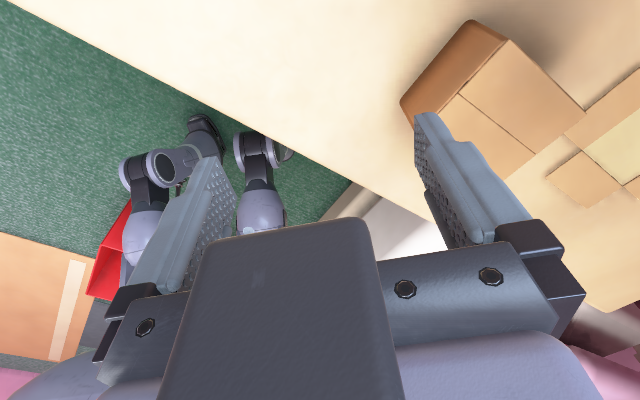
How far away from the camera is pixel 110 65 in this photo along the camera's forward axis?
107.4 cm

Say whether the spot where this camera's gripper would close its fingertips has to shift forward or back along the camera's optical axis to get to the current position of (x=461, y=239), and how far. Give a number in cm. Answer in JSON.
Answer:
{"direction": "back", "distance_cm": 5.2}

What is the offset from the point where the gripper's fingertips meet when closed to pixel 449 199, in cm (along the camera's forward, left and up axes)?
(-5.5, -4.4, -2.0)

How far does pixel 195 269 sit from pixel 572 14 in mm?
467

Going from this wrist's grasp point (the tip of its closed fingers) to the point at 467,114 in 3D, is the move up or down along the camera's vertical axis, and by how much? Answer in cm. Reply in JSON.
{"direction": "up", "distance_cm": 6.9}

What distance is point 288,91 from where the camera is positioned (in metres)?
0.40

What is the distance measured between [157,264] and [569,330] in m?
1.77

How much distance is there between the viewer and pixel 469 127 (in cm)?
33.5

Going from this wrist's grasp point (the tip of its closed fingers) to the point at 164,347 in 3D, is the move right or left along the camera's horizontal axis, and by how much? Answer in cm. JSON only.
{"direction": "left", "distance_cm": 3.3}

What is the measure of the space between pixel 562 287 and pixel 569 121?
1.160 ft

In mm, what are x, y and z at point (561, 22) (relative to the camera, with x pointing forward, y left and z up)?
(356, -275, 202)

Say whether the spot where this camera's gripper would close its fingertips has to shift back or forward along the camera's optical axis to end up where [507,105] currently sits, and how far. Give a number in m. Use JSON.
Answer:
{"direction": "forward", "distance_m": 0.163}

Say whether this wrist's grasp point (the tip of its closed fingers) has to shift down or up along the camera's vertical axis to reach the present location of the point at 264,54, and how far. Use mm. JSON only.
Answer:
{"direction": "up", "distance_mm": 150}

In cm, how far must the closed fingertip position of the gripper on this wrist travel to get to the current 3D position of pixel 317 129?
28.6

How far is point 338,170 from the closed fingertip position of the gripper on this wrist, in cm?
32.6

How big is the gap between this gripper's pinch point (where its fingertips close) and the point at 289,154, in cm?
97.7

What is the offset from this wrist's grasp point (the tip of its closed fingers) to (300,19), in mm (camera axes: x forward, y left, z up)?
(187, 20, 178)

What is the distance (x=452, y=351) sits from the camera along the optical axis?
5.6 centimetres

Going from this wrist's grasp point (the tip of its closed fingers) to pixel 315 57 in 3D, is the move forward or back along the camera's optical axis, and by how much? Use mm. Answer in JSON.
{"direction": "forward", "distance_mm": 213}

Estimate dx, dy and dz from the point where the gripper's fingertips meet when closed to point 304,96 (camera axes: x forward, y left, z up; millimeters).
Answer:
(244, 19, 113)
